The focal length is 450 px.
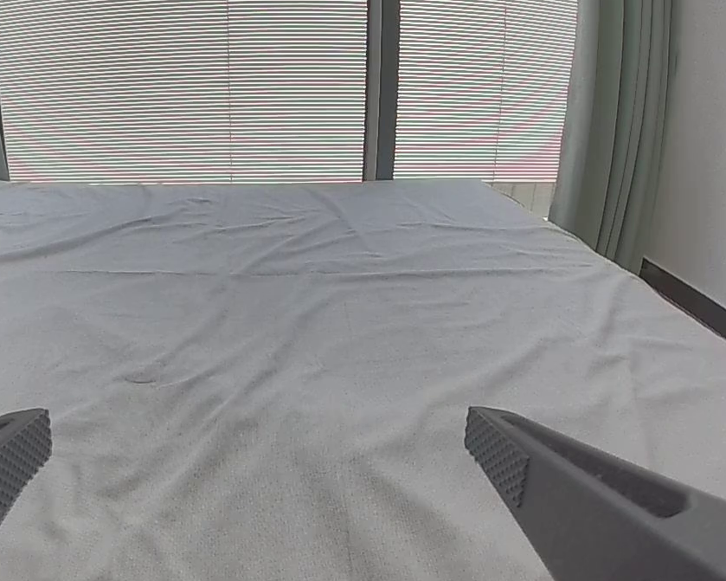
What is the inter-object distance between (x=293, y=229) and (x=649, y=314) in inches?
29.51

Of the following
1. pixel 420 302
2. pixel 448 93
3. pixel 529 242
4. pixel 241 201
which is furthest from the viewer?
pixel 448 93

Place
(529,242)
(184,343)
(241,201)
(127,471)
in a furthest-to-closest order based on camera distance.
(241,201)
(529,242)
(184,343)
(127,471)

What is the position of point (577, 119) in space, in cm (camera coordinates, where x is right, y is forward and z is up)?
(78.0, 147.6, 56.0)

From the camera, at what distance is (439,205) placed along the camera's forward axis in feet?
4.158

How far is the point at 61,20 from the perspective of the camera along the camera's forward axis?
110.5 centimetres

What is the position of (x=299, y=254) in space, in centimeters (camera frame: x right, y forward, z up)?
(-12.8, 91.6, 7.3)

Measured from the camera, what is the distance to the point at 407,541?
389mm

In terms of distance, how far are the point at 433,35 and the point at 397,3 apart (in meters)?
0.175

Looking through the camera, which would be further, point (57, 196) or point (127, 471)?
point (57, 196)

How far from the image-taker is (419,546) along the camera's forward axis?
0.386m

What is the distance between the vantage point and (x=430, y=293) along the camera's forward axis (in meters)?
0.807

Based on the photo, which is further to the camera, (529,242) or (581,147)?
(581,147)

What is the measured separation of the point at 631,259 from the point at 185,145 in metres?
1.751

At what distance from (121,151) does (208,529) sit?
4.591 feet

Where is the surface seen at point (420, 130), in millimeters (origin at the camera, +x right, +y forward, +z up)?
(214, 1501, 541)

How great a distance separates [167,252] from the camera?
867mm

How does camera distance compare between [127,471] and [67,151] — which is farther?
[67,151]

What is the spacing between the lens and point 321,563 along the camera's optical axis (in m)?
0.365

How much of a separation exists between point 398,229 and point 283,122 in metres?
0.686

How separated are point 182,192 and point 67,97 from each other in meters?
0.604

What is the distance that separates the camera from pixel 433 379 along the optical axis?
1.959 feet

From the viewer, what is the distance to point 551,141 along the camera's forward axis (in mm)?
1626
